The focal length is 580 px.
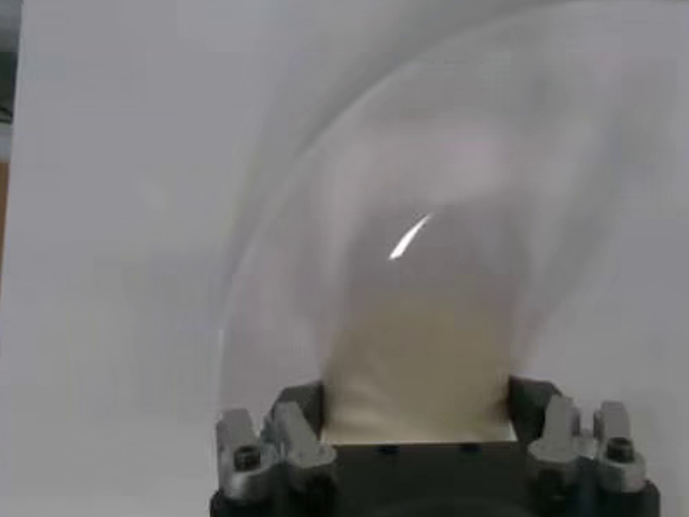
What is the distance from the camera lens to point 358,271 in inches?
9.62

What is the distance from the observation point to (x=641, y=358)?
23.6 cm

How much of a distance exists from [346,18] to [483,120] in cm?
7.5

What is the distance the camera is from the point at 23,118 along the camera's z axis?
0.268 meters

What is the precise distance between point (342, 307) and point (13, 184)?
0.156 m

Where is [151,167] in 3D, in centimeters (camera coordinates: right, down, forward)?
(-8.3, -4.0, 26.2)

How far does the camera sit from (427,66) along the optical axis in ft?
0.740

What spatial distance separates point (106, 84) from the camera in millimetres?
263

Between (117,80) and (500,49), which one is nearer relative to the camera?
(500,49)

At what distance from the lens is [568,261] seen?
0.778 ft

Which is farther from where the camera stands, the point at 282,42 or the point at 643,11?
the point at 282,42

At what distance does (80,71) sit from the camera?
0.868 ft

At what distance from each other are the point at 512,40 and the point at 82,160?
0.625 feet

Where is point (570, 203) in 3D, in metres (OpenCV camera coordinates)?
(0.096, -0.023, 0.235)

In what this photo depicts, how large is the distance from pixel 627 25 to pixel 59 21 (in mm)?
240

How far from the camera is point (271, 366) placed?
0.247m

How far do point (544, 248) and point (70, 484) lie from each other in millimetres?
235

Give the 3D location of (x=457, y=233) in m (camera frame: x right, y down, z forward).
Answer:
(0.048, -0.011, 0.241)

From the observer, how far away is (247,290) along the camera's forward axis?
0.236m

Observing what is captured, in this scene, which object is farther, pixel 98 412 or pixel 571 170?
pixel 98 412

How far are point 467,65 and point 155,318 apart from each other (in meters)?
0.171
